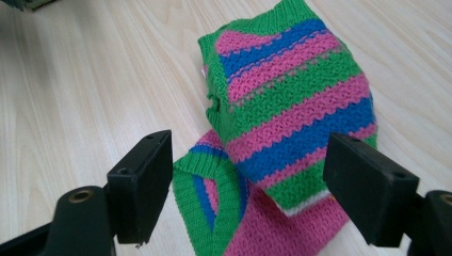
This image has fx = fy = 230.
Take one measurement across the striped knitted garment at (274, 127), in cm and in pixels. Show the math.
Real size ≈ 9.5 cm
Edge pixels: (213, 127), (375, 127)
Size in pixels = 375 - 213 = 162 px
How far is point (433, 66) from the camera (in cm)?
17.9
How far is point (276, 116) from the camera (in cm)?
12.3
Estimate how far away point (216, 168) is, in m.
0.169
